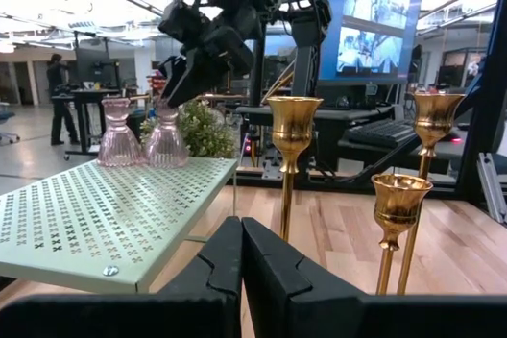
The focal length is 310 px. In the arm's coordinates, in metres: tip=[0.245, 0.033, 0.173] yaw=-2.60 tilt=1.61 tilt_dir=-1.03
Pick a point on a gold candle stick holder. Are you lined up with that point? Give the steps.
Gold candle stick holder: pixel (294, 109)
Spot straight below the gripper: below the picture
Offset right in the picture ~ 0.036 m
Offset up in the picture ~ 0.081 m
Picture right, in the arm's axes = (cos(yaw), sin(yaw)) = (cos(-2.60), sin(-2.60)) = (-0.857, -0.516)
Picture up, in the arm's axes = (-sin(yaw), cos(yaw)) = (0.516, -0.857)
Move = offset right * picture right + offset up * picture up = 0.036 * (-0.857, -0.516) + 0.081 * (0.516, -0.857) = (0.011, -0.088) m
New position = tip + move = (0.245, 0.033) + (0.011, -0.088) = (0.256, -0.055) m
Distance to move = sqrt(0.011**2 + (-0.088)**2) = 0.089 m
Lined up (within 0.02 m)? 0.089 >= 0.02, so no
